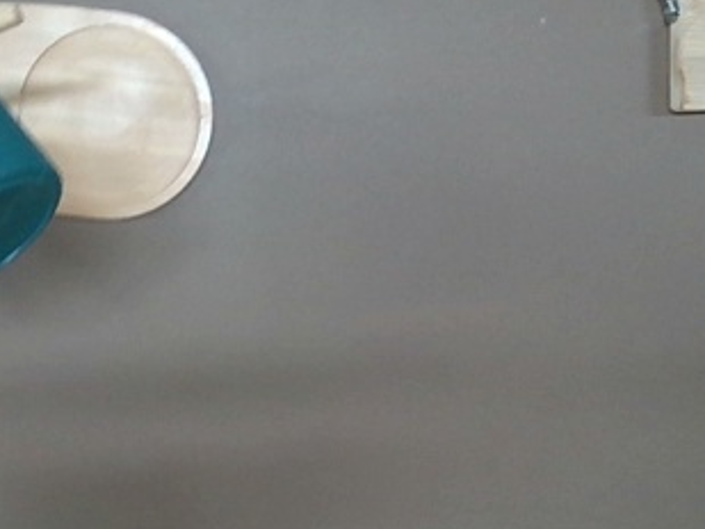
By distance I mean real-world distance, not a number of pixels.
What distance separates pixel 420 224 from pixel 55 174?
1.084 ft

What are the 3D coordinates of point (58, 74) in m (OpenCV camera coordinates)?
(-0.192, -0.125, 0.561)

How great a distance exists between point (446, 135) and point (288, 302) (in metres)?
0.16

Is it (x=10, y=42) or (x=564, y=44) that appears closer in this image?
(x=10, y=42)

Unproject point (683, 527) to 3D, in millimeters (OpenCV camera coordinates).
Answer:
(242, 195, 686)

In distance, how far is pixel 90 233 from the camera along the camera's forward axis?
581 millimetres

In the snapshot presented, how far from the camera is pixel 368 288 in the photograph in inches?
24.46

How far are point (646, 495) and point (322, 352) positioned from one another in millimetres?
265

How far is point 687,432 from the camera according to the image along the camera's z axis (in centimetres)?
67.8

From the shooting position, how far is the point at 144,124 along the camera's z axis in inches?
22.56

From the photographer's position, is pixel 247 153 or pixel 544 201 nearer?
pixel 247 153

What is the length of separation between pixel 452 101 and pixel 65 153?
26.4 cm

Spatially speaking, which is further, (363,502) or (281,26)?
(363,502)

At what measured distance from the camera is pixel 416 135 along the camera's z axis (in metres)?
0.62

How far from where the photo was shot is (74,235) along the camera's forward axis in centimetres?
57.9

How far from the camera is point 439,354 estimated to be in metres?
0.64

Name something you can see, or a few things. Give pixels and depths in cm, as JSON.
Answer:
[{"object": "rack", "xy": [87, 110], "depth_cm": 56.6}]

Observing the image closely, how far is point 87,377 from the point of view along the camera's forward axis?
0.59 meters
